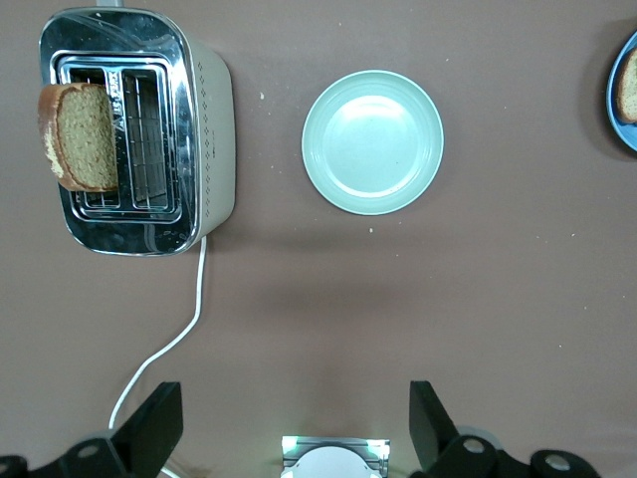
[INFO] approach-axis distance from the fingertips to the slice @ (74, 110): 21.4 cm
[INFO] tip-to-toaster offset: 14.1 cm left, 19.5 cm up and 23.5 cm forward
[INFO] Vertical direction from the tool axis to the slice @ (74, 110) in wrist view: Up
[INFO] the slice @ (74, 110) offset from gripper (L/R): 22.5 cm left
